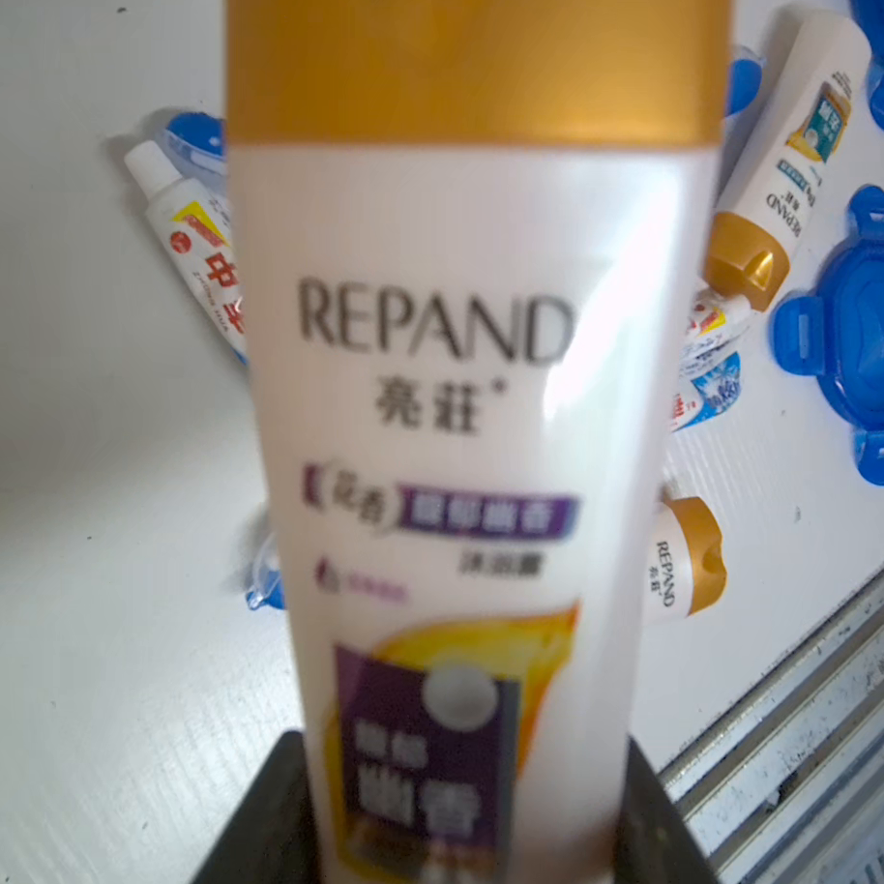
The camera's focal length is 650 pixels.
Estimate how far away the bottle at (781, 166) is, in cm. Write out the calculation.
Actual size ≈ 12.4 cm
Endpoints: (729, 296), (843, 16)
Size in the image = √((843 - 729)² + (296 - 16)²) = 302 px
Distance = focal length · actual size / size in the image = 650 · 12.4 / 302 = 26.7 cm
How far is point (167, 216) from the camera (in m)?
0.190
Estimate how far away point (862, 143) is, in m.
0.305
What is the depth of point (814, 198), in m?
0.266
